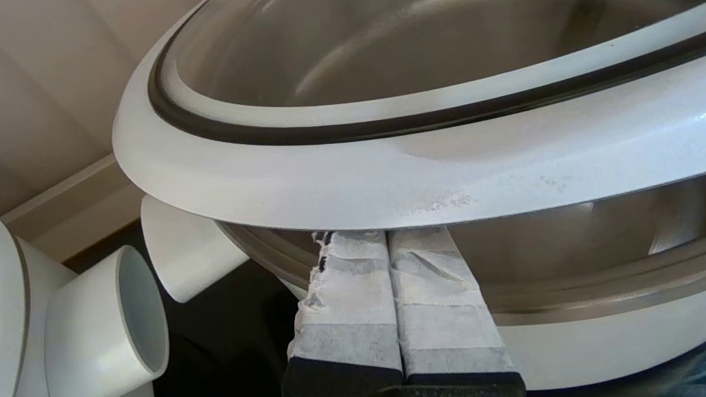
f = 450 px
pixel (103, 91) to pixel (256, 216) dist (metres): 0.363
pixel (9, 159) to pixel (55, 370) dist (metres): 0.289
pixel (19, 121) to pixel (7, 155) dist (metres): 0.037
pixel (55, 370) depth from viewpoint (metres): 0.195
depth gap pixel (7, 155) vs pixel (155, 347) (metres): 0.180
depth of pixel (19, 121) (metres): 0.380
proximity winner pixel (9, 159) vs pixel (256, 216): pixel (256, 216)
